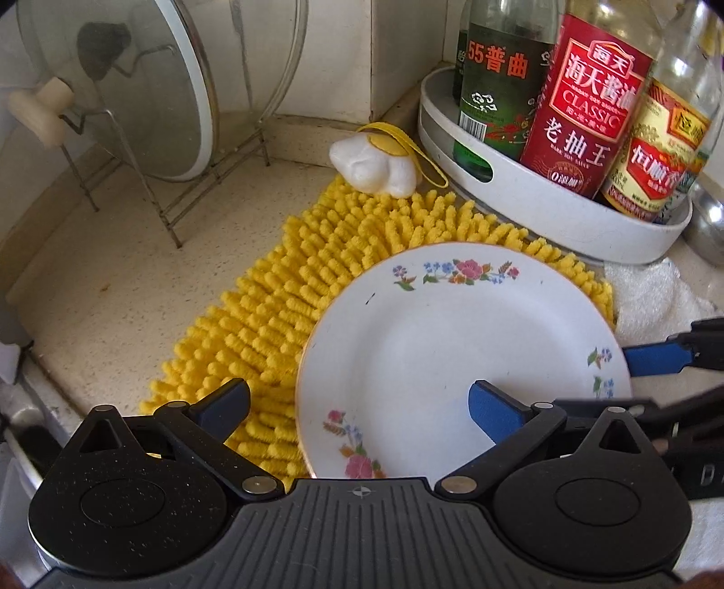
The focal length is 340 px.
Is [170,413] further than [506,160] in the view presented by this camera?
No

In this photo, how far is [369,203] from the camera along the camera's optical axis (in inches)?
8.72

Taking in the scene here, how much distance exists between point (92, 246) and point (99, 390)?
0.516ft

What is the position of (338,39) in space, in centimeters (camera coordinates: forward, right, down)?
(19.6, -1.6, -19.9)

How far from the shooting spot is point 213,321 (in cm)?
17.7

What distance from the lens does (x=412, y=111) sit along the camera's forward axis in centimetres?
28.5

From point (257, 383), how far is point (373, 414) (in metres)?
0.059

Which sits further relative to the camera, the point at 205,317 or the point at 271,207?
the point at 271,207

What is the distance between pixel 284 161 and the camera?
29.3 cm

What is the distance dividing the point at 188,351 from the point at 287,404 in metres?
0.062

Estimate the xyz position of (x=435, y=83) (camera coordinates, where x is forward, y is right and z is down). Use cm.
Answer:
(29.3, 8.0, -23.1)

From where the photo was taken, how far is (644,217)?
0.577ft

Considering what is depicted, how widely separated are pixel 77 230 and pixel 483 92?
1.296ft

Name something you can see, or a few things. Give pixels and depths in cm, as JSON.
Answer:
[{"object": "floral plate", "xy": [457, 354], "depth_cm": 16.6}]

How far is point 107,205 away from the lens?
10.82 inches

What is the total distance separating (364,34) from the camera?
18.8cm

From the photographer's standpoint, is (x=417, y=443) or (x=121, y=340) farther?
(x=121, y=340)

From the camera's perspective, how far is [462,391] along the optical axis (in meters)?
0.156
